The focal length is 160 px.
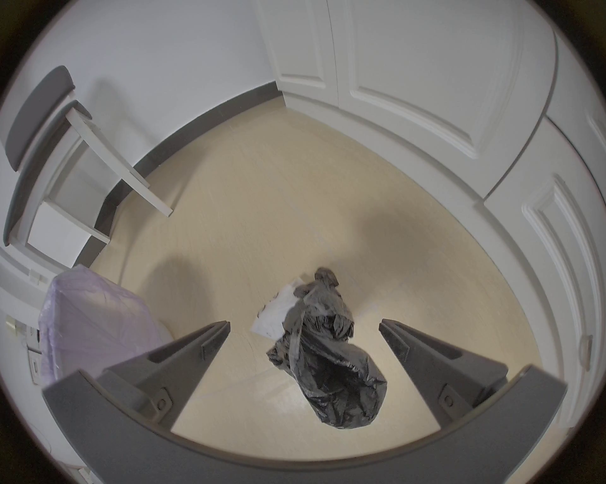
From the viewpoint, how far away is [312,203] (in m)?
0.335

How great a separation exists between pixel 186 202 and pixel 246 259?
0.315 meters

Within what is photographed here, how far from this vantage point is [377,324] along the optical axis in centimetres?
21.9

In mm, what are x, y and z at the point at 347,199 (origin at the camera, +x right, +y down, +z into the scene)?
(92, -88, 325)

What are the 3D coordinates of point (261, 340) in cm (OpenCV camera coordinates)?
(-6.6, 15.8, 23.4)

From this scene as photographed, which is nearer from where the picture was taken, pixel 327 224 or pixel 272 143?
pixel 327 224

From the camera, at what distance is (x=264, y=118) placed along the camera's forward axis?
0.583m

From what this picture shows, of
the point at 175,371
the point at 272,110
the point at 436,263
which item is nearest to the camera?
the point at 175,371

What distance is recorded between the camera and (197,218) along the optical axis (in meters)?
0.381

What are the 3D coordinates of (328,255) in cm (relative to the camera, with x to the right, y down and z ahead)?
(4.4, 2.3, 28.0)

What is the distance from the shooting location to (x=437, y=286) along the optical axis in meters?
0.220

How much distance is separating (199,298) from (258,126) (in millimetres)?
635

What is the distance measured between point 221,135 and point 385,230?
0.754 m

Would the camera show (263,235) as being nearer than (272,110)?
Yes

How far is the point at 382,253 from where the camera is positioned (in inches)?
10.38

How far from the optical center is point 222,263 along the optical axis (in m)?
0.309

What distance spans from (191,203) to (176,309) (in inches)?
11.75

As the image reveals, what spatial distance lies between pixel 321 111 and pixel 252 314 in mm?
595

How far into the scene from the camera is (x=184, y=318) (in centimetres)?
27.0

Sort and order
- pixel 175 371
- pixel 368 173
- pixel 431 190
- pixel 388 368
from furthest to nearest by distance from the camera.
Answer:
pixel 368 173, pixel 431 190, pixel 388 368, pixel 175 371

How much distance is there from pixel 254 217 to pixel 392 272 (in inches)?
11.45

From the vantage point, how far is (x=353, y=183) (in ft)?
1.118

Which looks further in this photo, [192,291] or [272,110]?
[272,110]
